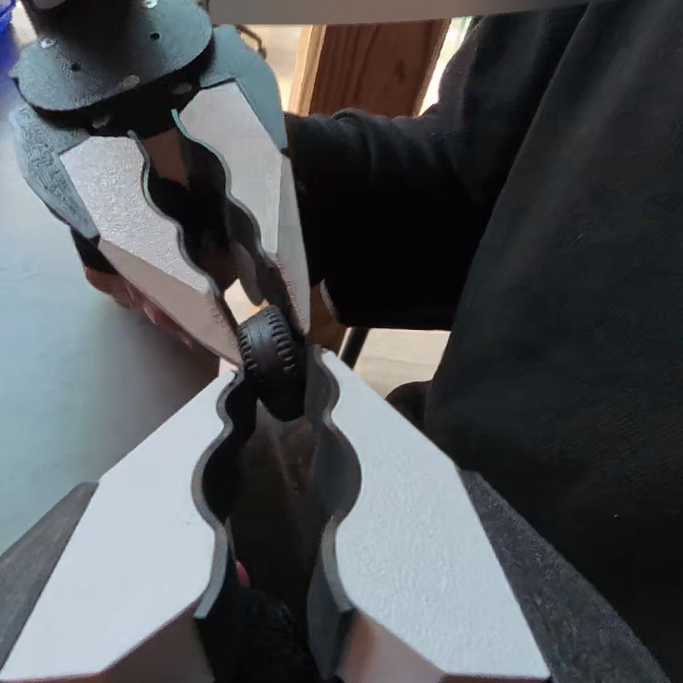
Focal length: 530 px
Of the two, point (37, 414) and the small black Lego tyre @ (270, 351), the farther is point (37, 414).
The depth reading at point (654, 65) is 22.0 centimetres.
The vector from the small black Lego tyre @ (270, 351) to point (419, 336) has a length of 155.7 centimetres.
